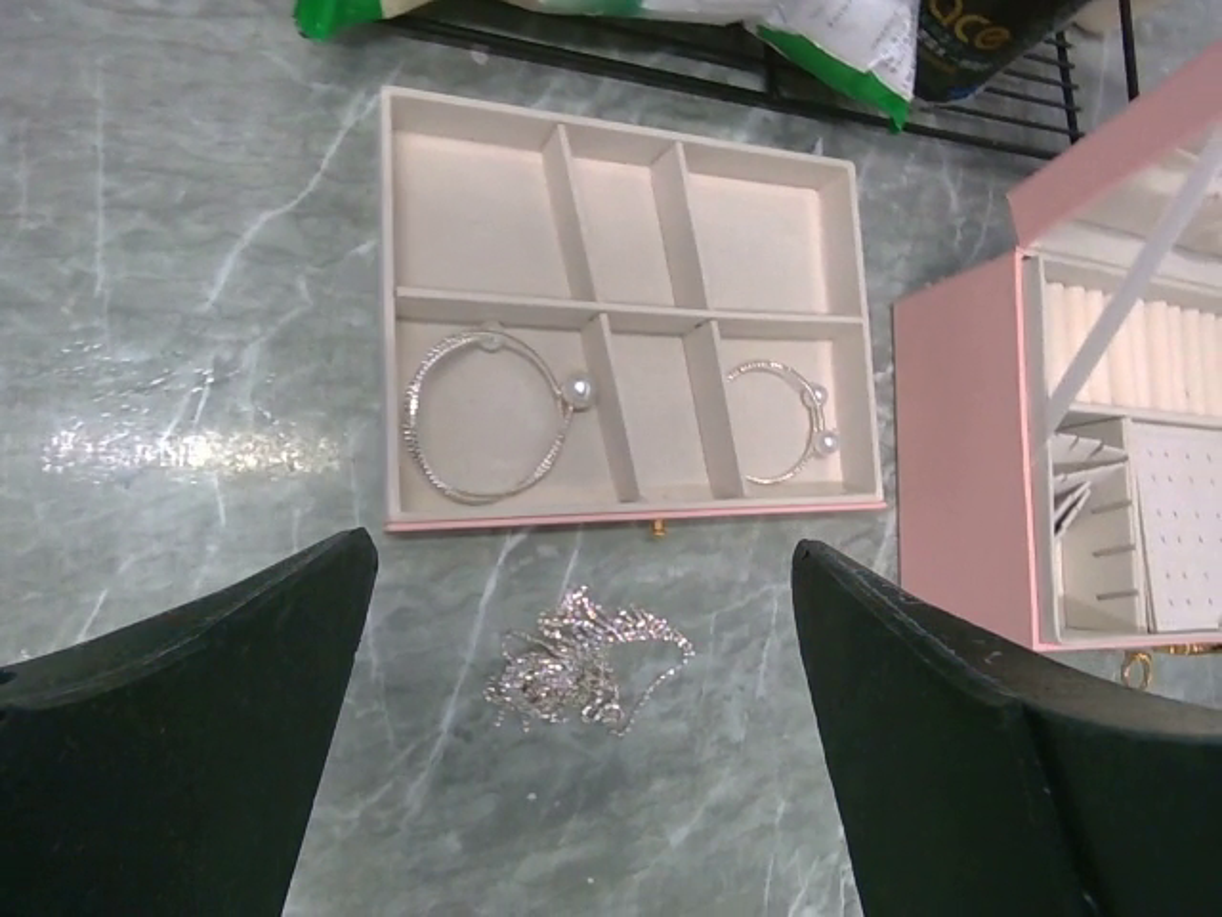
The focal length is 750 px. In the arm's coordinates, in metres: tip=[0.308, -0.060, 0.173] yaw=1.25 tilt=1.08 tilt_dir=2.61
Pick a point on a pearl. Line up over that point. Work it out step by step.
Pearl: at (579, 386)
Where the gripper would land: (443, 564)
Gap right in the picture ≈ 0.049 m
Gap up in the picture ≈ 0.073 m
Picture right, in the arm's axes = (cos(yaw), sin(yaw)) = (cos(1.25), sin(1.25)) = (0.315, 0.949)
Picture up, in the arm's axes = (-sin(yaw), cos(yaw)) = (-0.949, 0.315)
Move = gap right × picture right + gap up × picture up = 0.049 × (0.315, 0.949) + 0.073 × (-0.949, 0.315) = (-0.054, 0.069) m
Target = tip + move = (0.308, -0.060) + (-0.054, 0.069) = (0.254, 0.009) m
Distance to move = √((-0.054)² + 0.069²) = 0.088 m
Lined up before moving (within 0.02 m)? 0.088 ≥ 0.02, so no
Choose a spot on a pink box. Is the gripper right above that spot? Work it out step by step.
Pink box: at (982, 352)
Where the gripper would land: (443, 564)
Gap right in the picture ≈ 0.225 m
Gap up in the picture ≈ 0.099 m
Picture right, in the arm's axes = (cos(yaw), sin(yaw)) = (cos(1.25), sin(1.25)) = (0.315, 0.949)
Picture up, in the arm's axes = (-sin(yaw), cos(yaw)) = (-0.949, 0.315)
Move = gap right × picture right + gap up × picture up = 0.225 × (0.315, 0.949) + 0.099 × (-0.949, 0.315) = (-0.023, 0.245) m
Target = tip + move = (0.308, -0.060) + (-0.023, 0.245) = (0.285, 0.185) m
Distance to move = √((-0.023)² + 0.245²) = 0.246 m
Lined up (within 0.02 m)? 0.246 ≥ 0.02, so no
